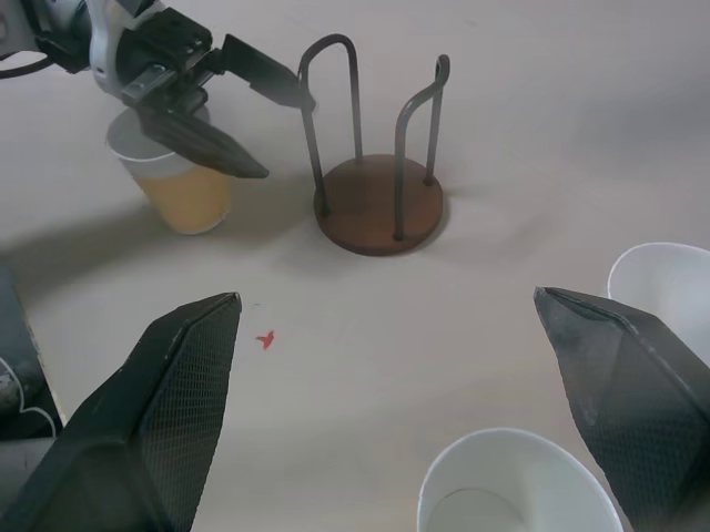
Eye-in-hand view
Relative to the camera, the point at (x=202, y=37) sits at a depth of 0.254 metres.
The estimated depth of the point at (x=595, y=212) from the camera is 0.355 metres.
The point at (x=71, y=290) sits 0.331 metres from the camera.
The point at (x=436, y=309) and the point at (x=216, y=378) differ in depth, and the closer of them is the point at (x=216, y=378).
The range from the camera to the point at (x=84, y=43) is 0.248 metres.
